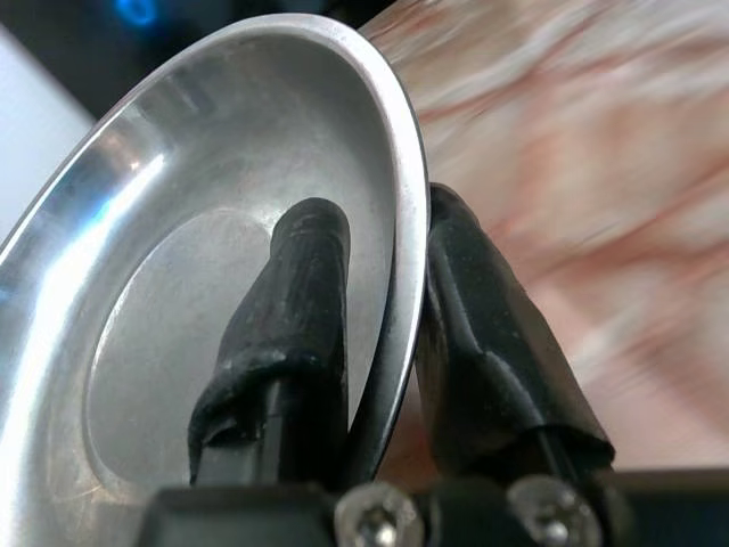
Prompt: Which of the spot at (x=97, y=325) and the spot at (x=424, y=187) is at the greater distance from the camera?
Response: the spot at (x=97, y=325)

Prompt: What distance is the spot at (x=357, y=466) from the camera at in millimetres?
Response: around 65 mm

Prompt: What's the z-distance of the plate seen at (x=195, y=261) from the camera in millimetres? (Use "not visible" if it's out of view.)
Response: around 164 mm

